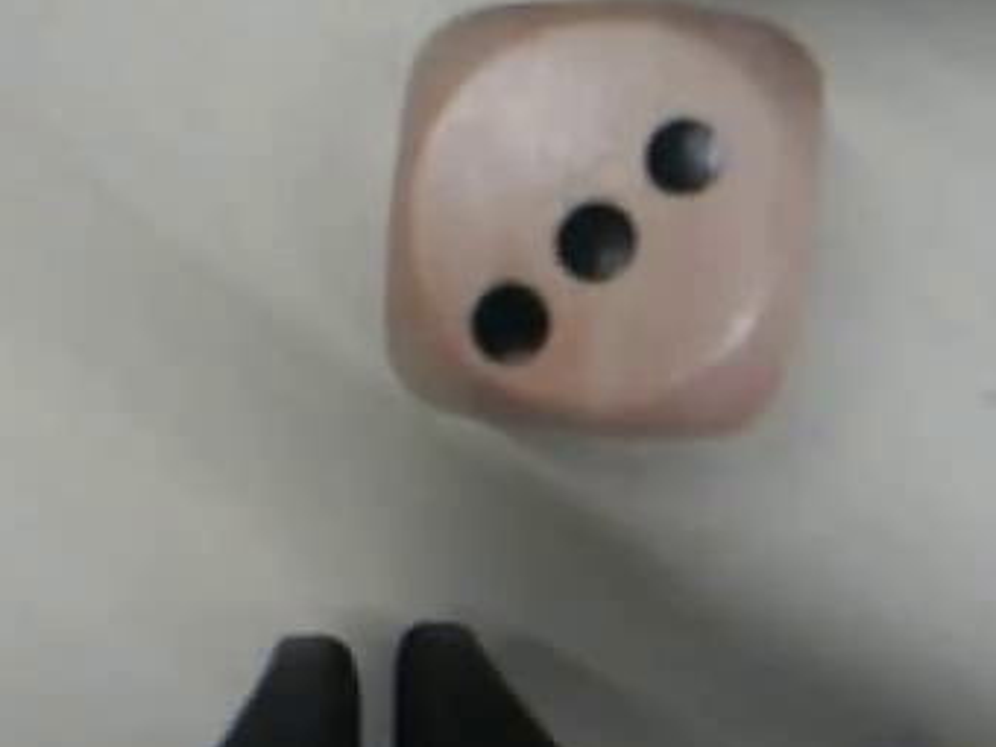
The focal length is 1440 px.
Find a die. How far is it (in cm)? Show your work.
Location: (607, 159)
Endpoints: (580, 425), (624, 3)
Size in pixels = sqrt((624 - 580)^2 + (425 - 3)^2) = 424 px
Actual size ≈ 3.0 cm
Distance from the camera = focal length * actual size / size in pixels = 1440 * 3.0 / 424 = 10.2 cm
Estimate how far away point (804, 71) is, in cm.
10.2
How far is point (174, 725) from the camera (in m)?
0.14
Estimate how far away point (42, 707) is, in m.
0.14
